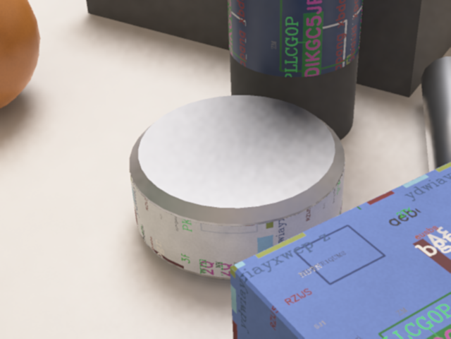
Prompt: Guess how far the can at (232, 180) is from the lens. [millimeters] A rough figure will do.
Response: About 282 mm.

Prompt: i need the depth for point (430, 184)
[millimeters] A rough figure will do.
Response: About 215 mm.

Prompt: how far is it point (430, 184) to point (359, 242)
[millimeters] A rough figure will do.
Response: About 33 mm.

Prompt: Which one's further back, point (227, 212) or point (359, 242)?
Response: Point (227, 212).

Prompt: Pick the nearer of point (350, 150) and point (225, 194).
Response: Point (225, 194).

Prompt: What's the distance to point (399, 104) from the camera position in millimeters? A rough figure will do.
Response: About 386 mm.

Prompt: Measure the can at (232, 180) to point (225, 194), straight line. [millimeters] A rough figure will do.
Response: About 9 mm.

Prompt: Given 880 mm, is point (23, 33) nearer the camera than that? Reply YES or NO.
Response: YES.

